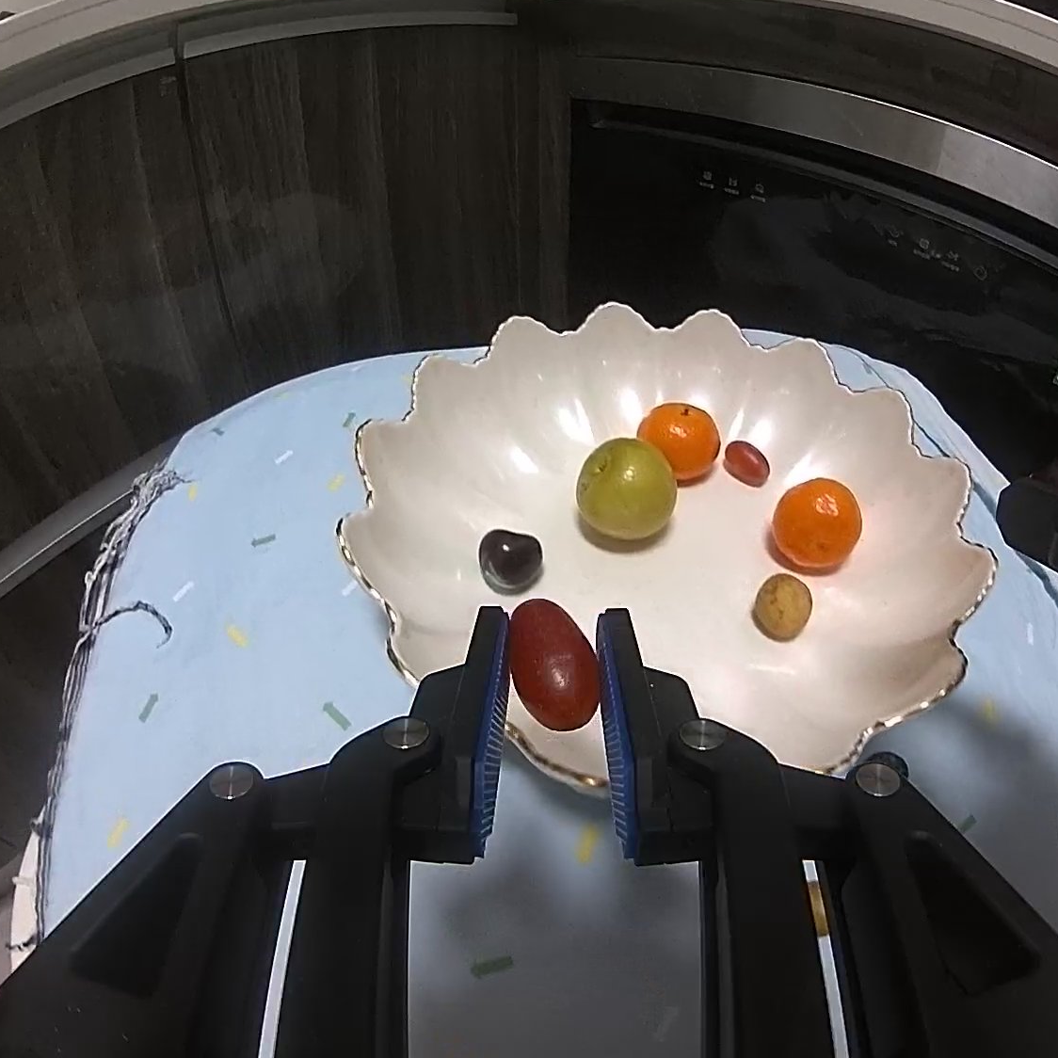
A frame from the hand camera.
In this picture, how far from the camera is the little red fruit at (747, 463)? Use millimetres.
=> 310 mm.
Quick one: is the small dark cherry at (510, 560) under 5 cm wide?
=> Yep.
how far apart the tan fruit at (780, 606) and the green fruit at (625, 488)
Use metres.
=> 0.087 m.
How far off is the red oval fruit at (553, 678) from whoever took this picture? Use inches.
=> 4.1 in.
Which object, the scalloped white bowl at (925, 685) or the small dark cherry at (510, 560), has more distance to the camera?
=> The small dark cherry.
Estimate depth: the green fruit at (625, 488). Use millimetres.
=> 258 mm.
